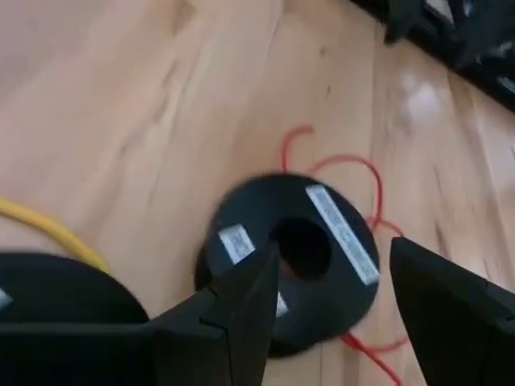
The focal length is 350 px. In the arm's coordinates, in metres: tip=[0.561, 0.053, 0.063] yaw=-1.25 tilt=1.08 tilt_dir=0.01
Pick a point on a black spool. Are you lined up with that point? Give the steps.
Black spool: pixel (297, 252)
Spot straight below the gripper: (305, 276)
Gap right in the picture ≈ 0.004 m
Gap up in the picture ≈ 0.016 m
Picture right, in the arm's axes = (cos(yaw), sin(yaw)) = (cos(-1.25), sin(-1.25)) = (0.315, -0.949)
Picture up, in the arm's axes = (-sin(yaw), cos(yaw)) = (0.949, 0.315)
Move = gap right × picture right + gap up × picture up = 0.004 × (0.315, -0.949) + 0.016 × (0.949, 0.315) = (0.016, 0.001) m
Target = tip + move = (0.561, 0.053) + (0.016, 0.001) = (0.577, 0.054) m
Length of the move = √(0.016² + 0.001²) = 0.016 m
Lined up (within 0.02 m)? 0.016 < 0.02, so yes
